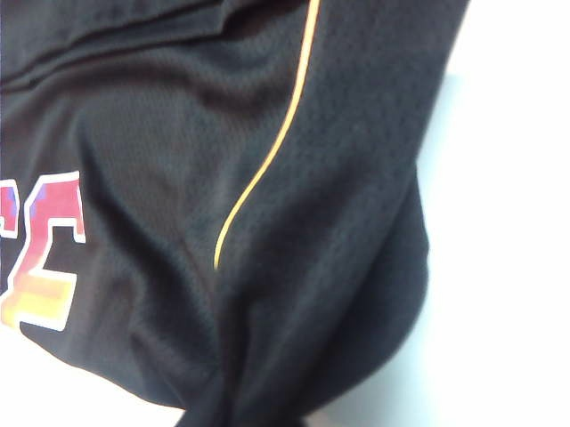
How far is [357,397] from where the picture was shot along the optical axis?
0.371 ft

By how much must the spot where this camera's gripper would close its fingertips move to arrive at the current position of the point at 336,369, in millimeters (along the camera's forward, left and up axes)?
(16, -22, -6)

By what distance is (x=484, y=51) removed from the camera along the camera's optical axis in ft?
0.323

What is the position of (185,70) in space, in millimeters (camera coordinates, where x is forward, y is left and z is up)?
(149, 38, 52)

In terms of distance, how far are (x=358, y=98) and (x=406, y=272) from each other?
4.8 centimetres

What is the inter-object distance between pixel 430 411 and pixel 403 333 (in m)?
0.020

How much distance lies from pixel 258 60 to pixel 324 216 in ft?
0.194

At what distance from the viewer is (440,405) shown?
0.332 feet

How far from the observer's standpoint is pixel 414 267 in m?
0.105

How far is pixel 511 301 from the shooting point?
94mm

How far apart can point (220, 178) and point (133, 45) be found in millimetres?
76

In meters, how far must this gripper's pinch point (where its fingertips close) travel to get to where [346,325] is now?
0.029

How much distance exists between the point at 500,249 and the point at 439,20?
59 millimetres

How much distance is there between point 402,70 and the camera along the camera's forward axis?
0.348ft

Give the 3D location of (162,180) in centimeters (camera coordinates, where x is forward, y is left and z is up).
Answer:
(15.5, 4.9, 1.2)

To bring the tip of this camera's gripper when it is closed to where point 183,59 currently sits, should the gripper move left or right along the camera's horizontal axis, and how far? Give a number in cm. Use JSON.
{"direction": "left", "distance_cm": 3.0}

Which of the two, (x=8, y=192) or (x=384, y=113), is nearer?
(x=384, y=113)

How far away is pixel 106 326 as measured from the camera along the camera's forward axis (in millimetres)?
162

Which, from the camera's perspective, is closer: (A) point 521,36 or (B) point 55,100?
(A) point 521,36

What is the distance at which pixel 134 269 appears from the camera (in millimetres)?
151

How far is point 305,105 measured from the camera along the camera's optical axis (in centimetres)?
11.6

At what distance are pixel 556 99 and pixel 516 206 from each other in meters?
0.025

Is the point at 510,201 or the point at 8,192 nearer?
the point at 510,201

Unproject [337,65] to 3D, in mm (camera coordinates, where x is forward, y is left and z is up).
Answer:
(112, -13, 40)
